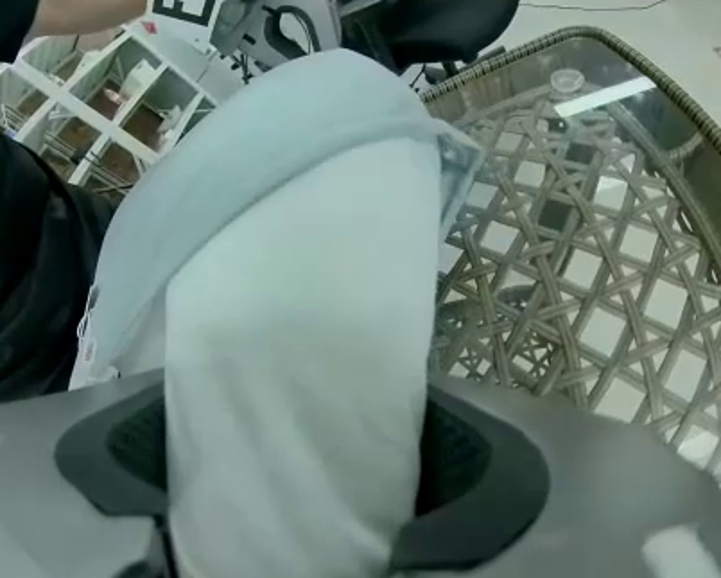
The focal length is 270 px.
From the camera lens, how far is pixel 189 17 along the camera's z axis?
0.12 metres

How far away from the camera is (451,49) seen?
1.714ft

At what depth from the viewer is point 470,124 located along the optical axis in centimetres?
22.6

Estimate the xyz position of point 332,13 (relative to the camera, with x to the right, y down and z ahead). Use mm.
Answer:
(-10, -238, 163)

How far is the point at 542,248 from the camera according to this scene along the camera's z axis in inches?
6.84

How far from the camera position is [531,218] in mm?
182

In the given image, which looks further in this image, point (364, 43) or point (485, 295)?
point (364, 43)

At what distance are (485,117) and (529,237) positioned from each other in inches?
5.03

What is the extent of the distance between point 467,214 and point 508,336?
0.10 meters

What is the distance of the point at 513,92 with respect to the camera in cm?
20.8

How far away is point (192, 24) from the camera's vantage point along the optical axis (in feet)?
0.42

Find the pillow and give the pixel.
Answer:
(286, 315)

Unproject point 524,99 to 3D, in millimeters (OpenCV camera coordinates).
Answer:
(161, -161, 202)

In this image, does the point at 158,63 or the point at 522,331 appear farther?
the point at 158,63

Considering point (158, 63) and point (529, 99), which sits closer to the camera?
point (529, 99)

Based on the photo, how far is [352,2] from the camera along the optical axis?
478mm

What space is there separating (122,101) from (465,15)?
219.4 centimetres

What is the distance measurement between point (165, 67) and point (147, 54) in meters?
0.21
